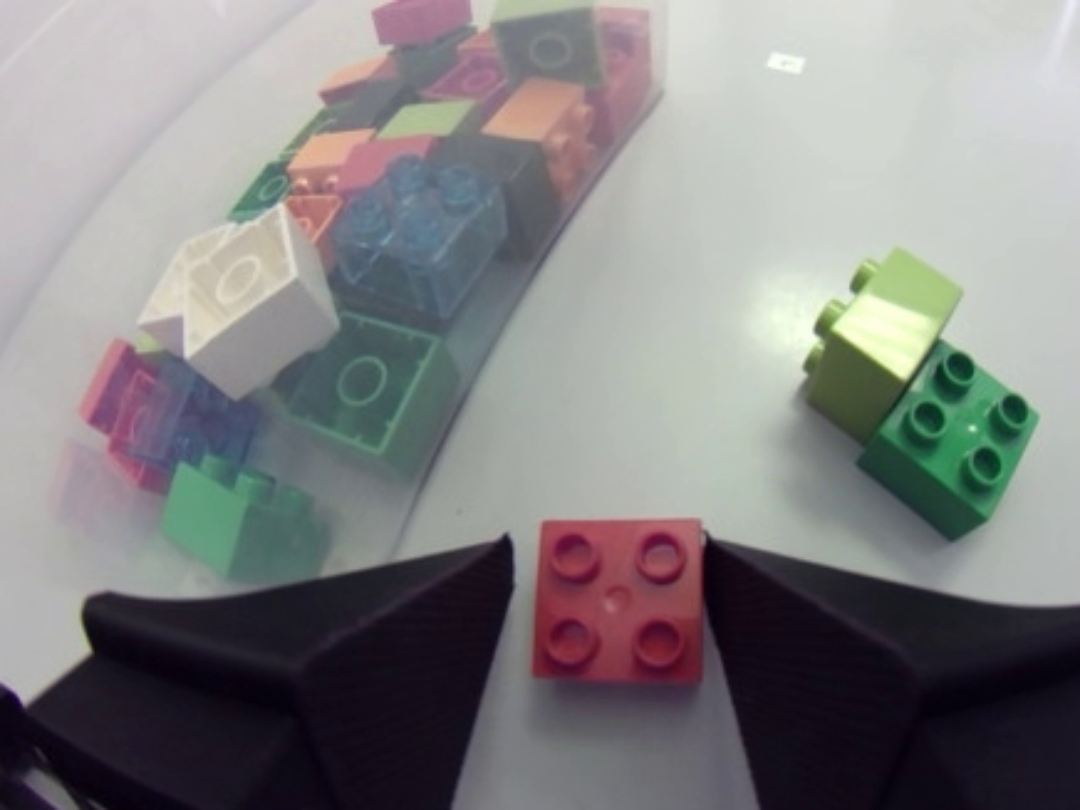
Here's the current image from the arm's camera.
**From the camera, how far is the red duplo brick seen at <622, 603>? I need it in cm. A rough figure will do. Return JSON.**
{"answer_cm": 10}

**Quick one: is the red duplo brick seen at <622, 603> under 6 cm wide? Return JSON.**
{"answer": true}

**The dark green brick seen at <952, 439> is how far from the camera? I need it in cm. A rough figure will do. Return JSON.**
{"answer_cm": 10}

